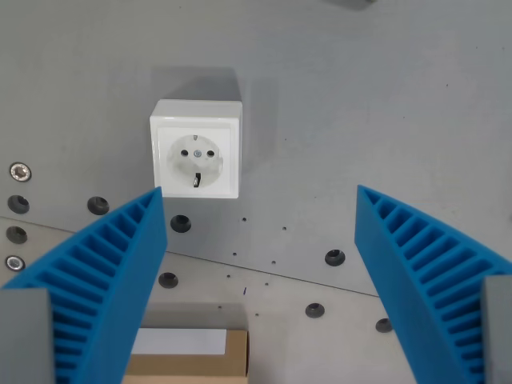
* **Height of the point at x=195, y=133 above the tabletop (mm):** 46
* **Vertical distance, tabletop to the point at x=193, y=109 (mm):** 22
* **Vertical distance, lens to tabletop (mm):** 362
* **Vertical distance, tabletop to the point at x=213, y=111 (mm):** 25
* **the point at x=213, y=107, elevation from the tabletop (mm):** 16
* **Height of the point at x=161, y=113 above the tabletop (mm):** 35
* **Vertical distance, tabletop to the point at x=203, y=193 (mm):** 47
